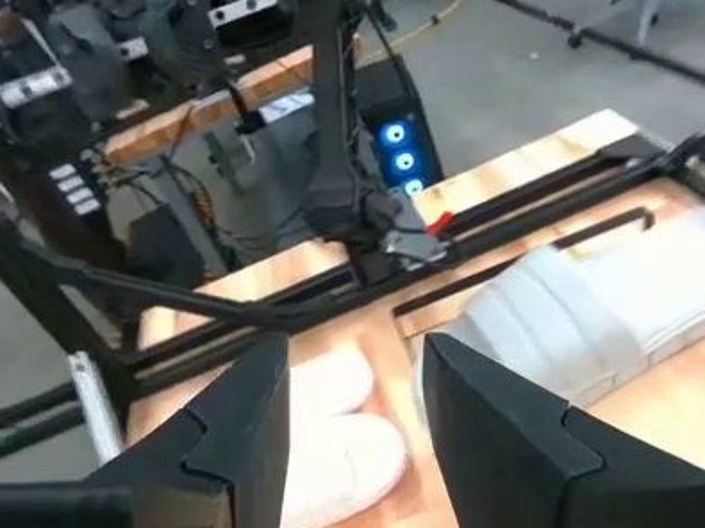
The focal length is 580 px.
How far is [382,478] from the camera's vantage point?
0.525m

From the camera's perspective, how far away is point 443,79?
3221mm

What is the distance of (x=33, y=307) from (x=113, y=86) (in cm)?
40.0

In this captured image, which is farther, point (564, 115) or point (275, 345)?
point (564, 115)

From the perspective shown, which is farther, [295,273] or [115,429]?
[295,273]

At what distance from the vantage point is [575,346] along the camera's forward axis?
339mm

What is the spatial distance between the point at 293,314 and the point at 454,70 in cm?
283.8

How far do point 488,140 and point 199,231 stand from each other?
4.560ft

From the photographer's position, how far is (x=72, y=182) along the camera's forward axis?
1.710 meters

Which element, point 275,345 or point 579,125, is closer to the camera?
point 275,345

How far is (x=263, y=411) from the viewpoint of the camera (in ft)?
0.249

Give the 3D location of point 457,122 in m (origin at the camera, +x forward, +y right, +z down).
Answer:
(2.797, 0.495, -0.675)

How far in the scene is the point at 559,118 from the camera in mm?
2521

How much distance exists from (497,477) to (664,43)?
3132mm

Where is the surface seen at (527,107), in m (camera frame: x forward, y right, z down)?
(2.674, 0.785, -0.706)

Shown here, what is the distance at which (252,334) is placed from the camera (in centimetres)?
74.9

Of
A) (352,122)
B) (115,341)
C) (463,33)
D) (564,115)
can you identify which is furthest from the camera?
(463,33)

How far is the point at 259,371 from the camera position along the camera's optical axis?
8.7cm

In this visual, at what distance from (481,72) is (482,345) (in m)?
3.004

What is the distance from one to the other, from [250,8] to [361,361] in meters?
0.388

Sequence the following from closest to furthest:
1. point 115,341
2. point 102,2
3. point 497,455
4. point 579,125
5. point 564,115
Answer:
point 497,455
point 102,2
point 115,341
point 579,125
point 564,115

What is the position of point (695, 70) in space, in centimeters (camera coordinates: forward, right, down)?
(244.4, 139.4, -79.1)

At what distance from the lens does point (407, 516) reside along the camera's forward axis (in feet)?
1.674
